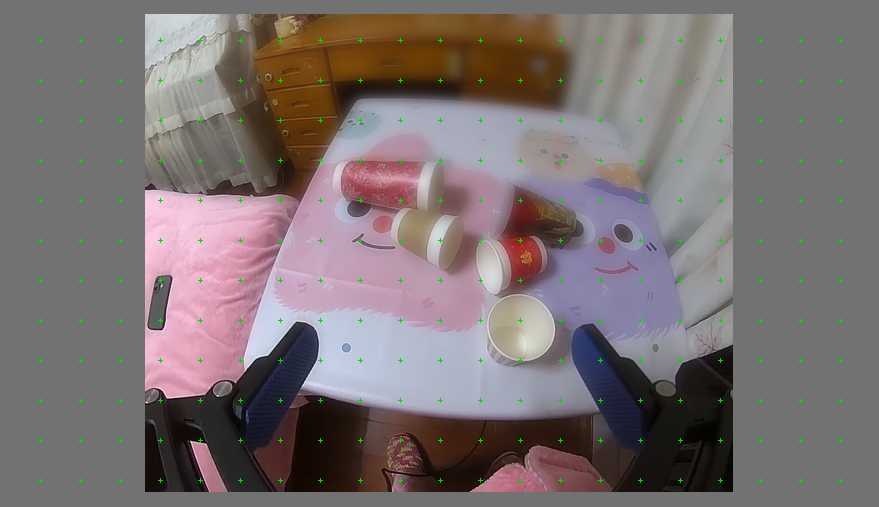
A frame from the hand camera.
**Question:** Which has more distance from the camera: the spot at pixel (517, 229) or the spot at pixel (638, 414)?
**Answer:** the spot at pixel (517, 229)

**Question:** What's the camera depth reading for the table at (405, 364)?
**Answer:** around 38.1 cm

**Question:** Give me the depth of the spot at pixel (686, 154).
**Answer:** around 44.5 cm

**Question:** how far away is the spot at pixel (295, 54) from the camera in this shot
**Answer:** around 106.1 cm

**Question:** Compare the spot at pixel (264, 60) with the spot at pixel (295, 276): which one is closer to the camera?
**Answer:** the spot at pixel (295, 276)

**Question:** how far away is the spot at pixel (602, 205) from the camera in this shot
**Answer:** around 54.6 cm

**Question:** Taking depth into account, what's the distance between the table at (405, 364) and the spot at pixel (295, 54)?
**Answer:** around 140.1 cm

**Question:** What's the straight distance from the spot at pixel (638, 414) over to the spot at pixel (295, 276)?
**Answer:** around 47.7 cm

